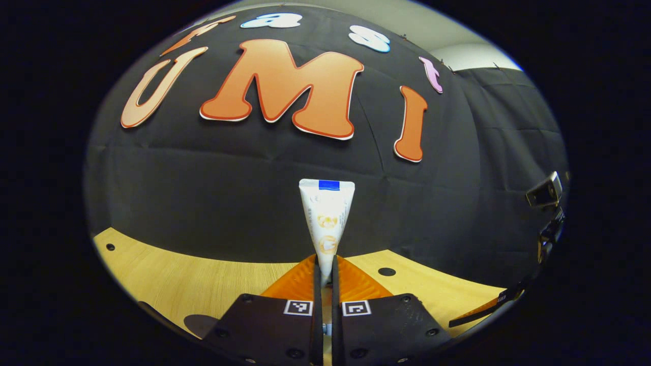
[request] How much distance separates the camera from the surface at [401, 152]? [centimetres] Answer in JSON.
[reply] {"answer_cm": 49.7}
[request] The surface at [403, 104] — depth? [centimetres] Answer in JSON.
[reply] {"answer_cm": 46.2}
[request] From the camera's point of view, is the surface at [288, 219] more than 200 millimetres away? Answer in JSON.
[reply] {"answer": true}
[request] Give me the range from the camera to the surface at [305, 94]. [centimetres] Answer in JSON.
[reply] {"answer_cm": 34.0}
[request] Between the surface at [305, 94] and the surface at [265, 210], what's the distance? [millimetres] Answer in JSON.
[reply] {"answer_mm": 335}
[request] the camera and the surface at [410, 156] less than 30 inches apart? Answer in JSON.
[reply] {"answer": true}
